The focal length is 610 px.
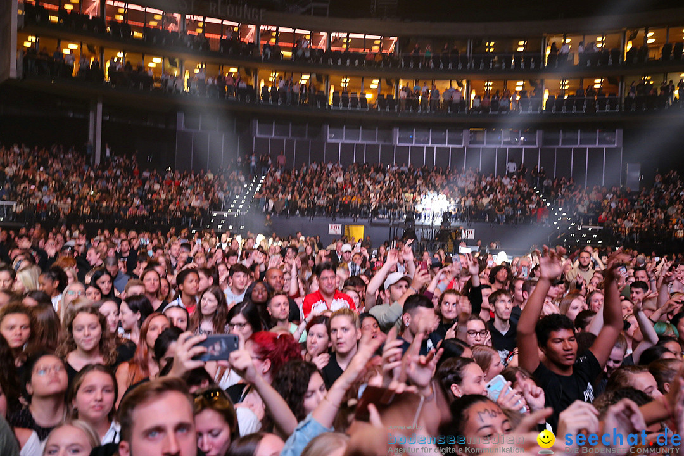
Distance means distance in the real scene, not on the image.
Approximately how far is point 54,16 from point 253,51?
31.9ft

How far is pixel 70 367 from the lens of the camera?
15.9 feet

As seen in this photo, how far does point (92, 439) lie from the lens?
10.5 ft

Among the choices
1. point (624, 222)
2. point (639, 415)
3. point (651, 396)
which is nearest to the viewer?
point (639, 415)

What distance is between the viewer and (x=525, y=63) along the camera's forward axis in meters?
33.3

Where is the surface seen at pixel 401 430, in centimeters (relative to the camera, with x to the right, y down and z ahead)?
(23, 80, 242)

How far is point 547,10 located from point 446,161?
418 inches

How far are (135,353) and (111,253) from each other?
5.64 m

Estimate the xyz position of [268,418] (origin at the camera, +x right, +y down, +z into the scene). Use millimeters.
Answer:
(-430, 1113, 3570)

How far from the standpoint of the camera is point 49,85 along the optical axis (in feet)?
93.3

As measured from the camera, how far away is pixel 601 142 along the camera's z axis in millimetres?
33531

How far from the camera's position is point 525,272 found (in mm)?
12484

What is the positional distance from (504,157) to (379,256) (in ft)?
65.2

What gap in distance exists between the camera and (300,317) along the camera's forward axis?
712 centimetres

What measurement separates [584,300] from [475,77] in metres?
28.7

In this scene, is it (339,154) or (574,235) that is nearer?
(574,235)

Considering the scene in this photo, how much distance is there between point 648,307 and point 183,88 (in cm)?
2738

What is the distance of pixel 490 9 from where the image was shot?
118 feet

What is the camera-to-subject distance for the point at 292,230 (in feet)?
90.5

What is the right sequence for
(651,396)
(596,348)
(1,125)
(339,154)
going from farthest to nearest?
(339,154), (1,125), (596,348), (651,396)

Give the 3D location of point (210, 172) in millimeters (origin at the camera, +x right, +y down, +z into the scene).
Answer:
(-6410, -2703, 29875)

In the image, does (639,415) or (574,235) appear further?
(574,235)

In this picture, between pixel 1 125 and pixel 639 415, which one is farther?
pixel 1 125
